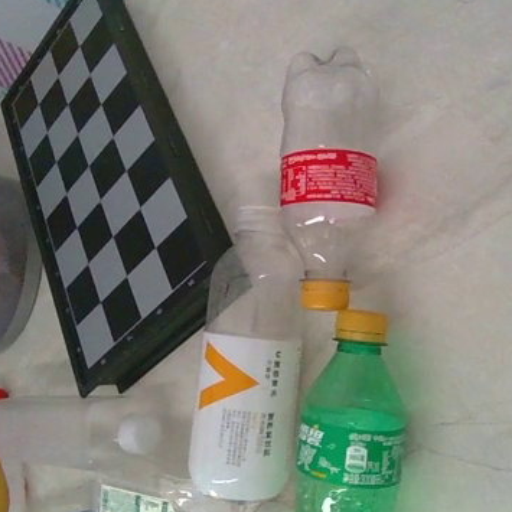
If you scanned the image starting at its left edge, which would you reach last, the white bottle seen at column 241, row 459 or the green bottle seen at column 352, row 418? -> the green bottle
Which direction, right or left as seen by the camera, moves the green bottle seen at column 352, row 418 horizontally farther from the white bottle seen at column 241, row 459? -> right
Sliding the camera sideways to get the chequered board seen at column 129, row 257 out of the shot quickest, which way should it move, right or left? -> right
